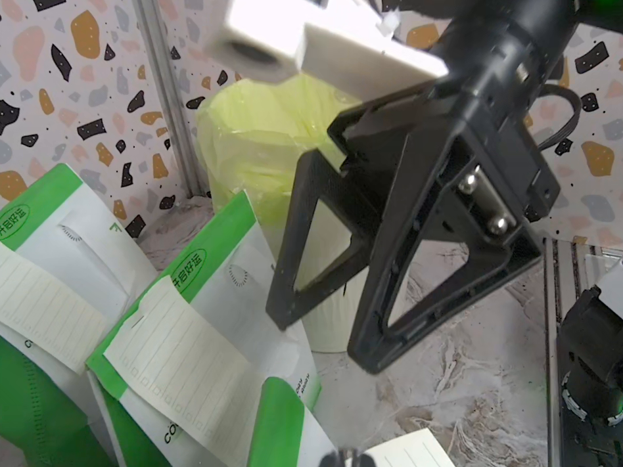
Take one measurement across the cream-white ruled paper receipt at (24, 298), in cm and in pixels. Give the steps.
Real size: about 6.0 cm
Edges: (6, 324), (45, 270)
Apparent size = sqrt((45 - 6)^2 + (324 - 270)^2) = 67 px
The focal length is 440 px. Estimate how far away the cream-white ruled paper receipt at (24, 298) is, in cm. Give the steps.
Depth = focal length * real size / apparent size = 440 * 6.0 / 67 = 39.4 cm
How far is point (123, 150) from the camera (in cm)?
80.0
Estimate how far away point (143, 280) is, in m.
0.55
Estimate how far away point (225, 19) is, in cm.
14.0
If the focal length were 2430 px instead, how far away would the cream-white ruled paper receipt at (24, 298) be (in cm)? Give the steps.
Depth = focal length * real size / apparent size = 2430 * 6.0 / 67 = 217.6 cm
